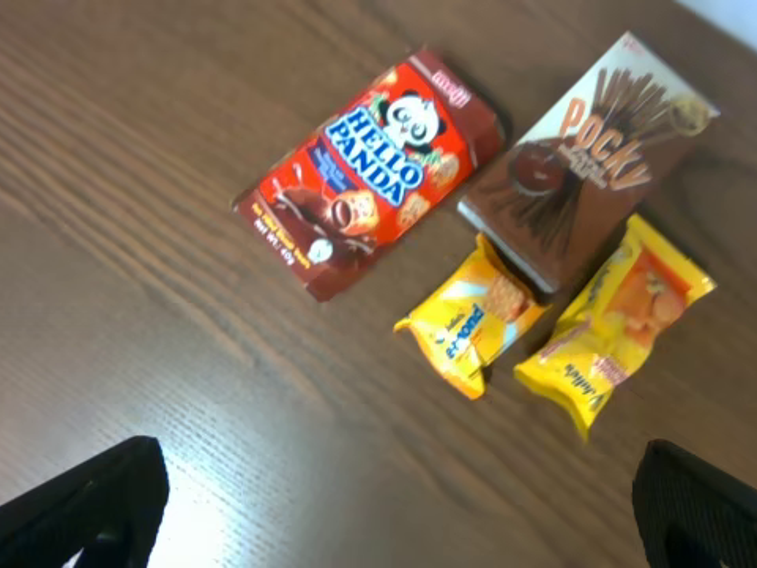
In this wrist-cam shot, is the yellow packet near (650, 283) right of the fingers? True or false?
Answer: True.
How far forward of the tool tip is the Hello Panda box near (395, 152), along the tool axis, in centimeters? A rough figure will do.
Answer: 21 cm.
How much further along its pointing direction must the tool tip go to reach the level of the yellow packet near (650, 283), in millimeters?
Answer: Close to 188 mm.
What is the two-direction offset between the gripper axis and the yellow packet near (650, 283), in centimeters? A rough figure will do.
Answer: The gripper should go 14 cm to the right and 5 cm down.
